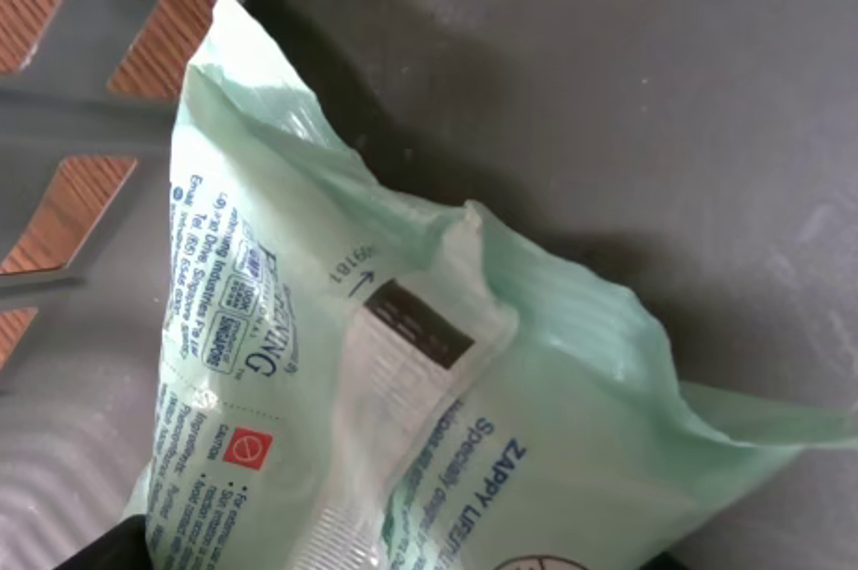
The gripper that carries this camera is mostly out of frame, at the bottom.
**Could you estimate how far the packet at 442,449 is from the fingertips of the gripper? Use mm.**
Distance is 35 millimetres.

